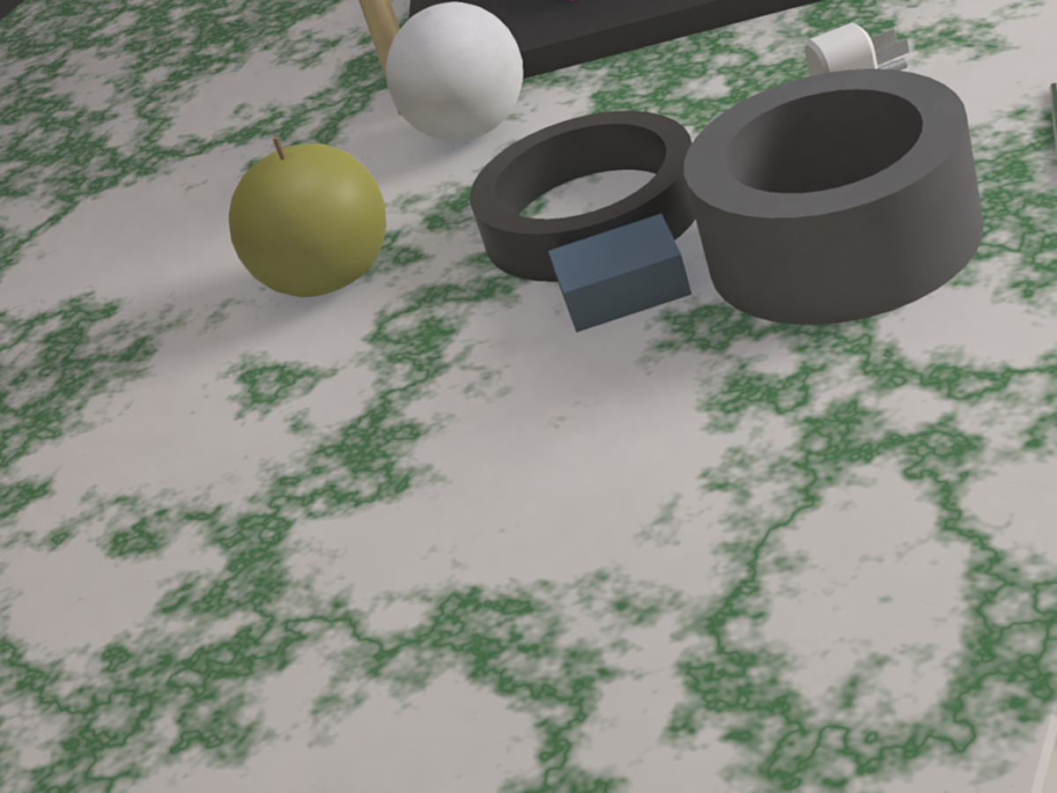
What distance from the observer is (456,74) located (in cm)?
85.3

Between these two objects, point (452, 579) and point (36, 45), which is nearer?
point (452, 579)

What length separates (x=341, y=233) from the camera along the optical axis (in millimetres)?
779

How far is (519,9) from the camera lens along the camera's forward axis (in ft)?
3.19

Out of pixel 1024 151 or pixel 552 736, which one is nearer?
pixel 552 736

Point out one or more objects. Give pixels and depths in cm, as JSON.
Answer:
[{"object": "ball", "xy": [454, 71], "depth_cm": 85.3}]

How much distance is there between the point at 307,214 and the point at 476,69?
13.0cm

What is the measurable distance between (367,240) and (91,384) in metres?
0.14

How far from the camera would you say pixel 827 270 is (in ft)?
2.23

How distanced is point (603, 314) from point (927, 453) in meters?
0.16

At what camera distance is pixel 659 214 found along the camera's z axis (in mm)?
753

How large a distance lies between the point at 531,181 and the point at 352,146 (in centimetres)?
13.7

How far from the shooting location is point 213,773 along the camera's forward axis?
589 mm

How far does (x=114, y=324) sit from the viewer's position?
0.85m

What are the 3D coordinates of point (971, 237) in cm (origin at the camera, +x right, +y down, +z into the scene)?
(16.7, -6.0, 70.0)

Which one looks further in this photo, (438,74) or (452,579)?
(438,74)

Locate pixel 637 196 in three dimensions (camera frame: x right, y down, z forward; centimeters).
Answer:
(4.5, -8.2, 76.1)

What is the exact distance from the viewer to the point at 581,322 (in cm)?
73.4
